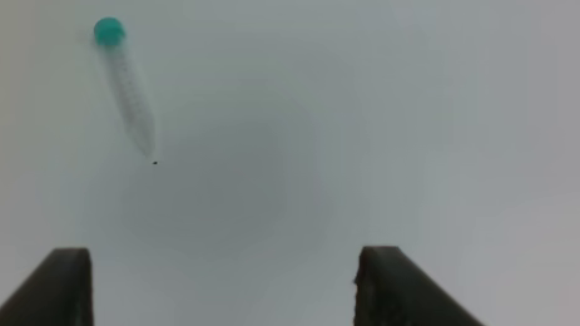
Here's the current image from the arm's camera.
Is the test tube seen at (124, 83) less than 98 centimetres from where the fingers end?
yes
